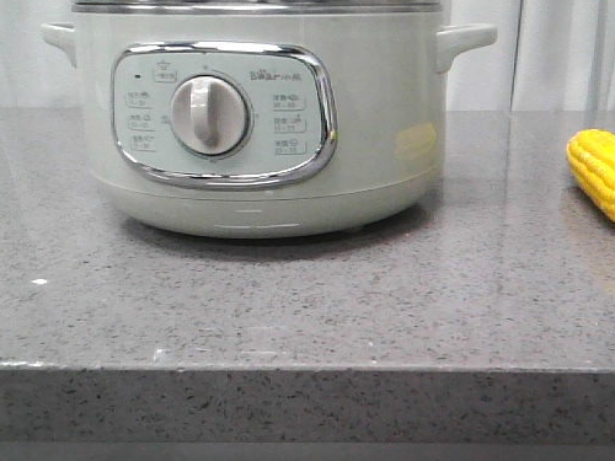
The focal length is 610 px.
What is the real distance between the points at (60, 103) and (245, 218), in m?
0.66
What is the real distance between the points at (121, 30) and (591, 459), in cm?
32.5
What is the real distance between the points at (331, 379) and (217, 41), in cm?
18.1
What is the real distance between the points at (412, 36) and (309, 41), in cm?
6.9
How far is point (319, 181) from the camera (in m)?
0.34
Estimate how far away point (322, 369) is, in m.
0.26
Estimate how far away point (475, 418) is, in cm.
26.0
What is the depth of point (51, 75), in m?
0.82
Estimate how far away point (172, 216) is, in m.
0.34
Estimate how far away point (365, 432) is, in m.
0.26
